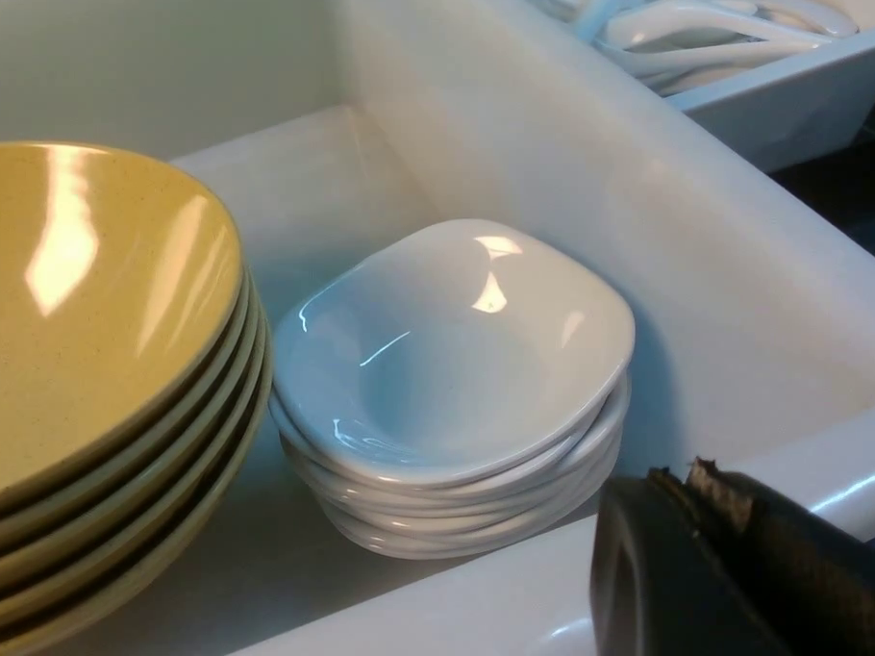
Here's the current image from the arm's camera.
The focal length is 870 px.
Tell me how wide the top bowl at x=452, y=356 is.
Around 124 millimetres, I'd say.

